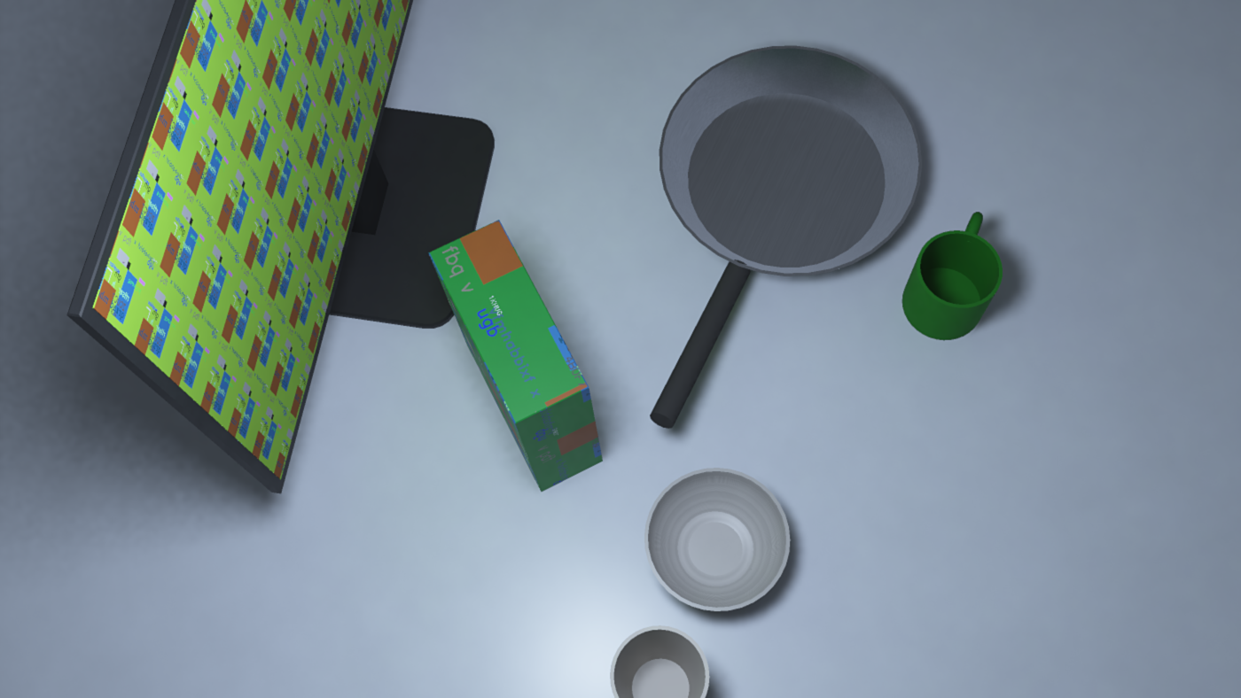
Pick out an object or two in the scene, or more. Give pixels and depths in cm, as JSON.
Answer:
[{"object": "monitor", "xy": [272, 212], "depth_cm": 92.7}, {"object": "pan", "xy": [782, 176], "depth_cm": 122.7}]

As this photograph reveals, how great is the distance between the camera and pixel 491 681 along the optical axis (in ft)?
3.529

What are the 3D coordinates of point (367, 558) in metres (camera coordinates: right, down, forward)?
(-0.218, 0.181, 1.117)

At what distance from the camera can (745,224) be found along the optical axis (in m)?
1.211

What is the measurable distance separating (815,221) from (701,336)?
0.184m

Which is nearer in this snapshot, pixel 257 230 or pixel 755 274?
pixel 257 230

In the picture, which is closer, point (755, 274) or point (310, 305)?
point (310, 305)

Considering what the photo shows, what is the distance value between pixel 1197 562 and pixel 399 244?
29.70 inches

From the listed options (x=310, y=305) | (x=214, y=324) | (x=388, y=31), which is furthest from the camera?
(x=388, y=31)

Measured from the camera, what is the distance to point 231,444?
91.6 centimetres

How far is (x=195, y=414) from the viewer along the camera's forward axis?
847 mm

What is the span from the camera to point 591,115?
4.146 ft

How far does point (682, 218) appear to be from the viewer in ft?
3.840

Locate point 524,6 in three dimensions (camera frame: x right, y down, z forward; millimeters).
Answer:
(-97, -347, 1312)

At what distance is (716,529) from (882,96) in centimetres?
43.7

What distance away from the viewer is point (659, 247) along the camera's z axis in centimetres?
121.1

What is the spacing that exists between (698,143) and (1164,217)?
0.437m

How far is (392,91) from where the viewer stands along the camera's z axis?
4.206 feet
